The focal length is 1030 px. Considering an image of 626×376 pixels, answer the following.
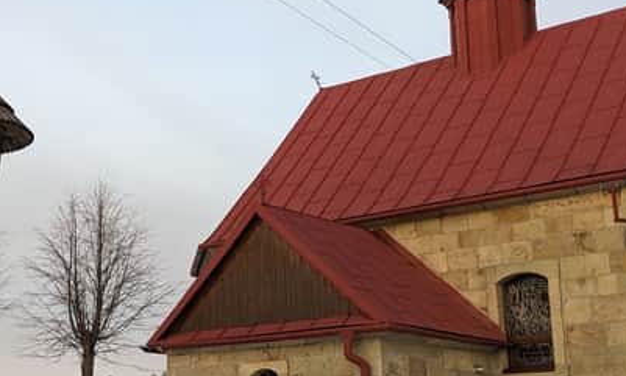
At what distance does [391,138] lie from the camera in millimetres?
19931

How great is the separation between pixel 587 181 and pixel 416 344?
366 cm

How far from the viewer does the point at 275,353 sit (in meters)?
15.3

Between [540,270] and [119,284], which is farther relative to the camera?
[119,284]

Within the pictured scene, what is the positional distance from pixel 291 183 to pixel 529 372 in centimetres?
601

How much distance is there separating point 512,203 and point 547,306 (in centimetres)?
170

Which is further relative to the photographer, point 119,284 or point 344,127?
point 119,284

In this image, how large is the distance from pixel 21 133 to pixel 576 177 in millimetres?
8763

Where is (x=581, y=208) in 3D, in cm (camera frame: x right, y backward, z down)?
(408, -1646, 31)

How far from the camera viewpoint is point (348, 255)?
16.1 metres

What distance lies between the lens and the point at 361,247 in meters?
16.9

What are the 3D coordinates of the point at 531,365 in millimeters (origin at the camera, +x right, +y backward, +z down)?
(3384, -16654, 2788)

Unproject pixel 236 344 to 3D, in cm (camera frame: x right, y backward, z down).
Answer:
(-116, -1556, 236)

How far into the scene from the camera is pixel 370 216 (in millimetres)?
18148

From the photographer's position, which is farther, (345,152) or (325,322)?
(345,152)

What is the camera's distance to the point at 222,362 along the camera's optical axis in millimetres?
15763

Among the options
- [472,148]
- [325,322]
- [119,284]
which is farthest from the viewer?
[119,284]

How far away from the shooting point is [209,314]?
16.0 meters

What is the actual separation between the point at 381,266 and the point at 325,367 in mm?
2354

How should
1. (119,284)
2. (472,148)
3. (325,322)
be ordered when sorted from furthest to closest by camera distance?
1. (119,284)
2. (472,148)
3. (325,322)

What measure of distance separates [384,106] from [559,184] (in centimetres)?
562

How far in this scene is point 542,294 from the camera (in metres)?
16.9

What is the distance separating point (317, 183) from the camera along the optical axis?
19739 mm
